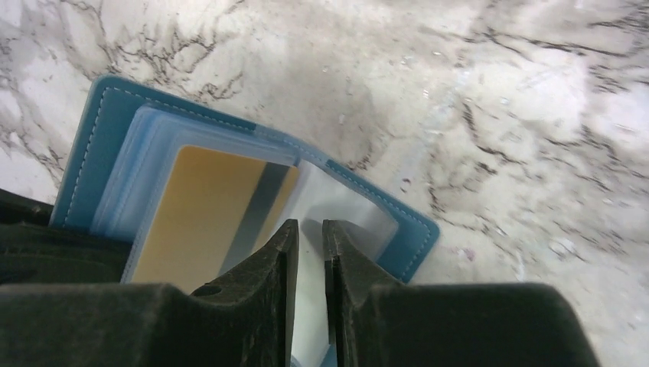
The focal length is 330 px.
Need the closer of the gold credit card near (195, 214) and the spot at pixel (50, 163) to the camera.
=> The gold credit card near (195, 214).
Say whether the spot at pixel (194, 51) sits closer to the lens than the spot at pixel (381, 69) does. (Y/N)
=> N.
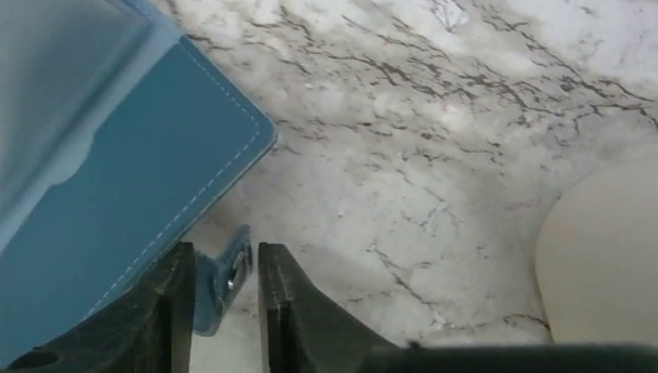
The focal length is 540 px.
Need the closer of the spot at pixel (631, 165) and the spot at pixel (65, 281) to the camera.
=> The spot at pixel (65, 281).
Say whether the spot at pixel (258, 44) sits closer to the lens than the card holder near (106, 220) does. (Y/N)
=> N.
